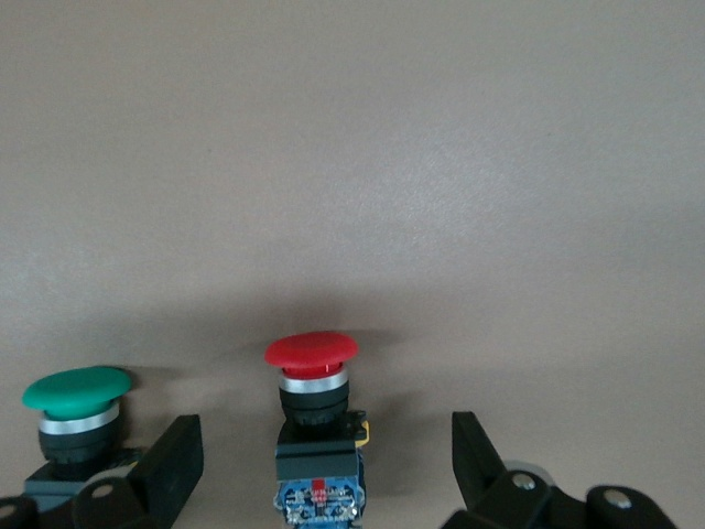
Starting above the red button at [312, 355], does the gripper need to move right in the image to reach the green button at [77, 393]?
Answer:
no
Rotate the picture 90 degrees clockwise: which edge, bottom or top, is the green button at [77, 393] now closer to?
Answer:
top
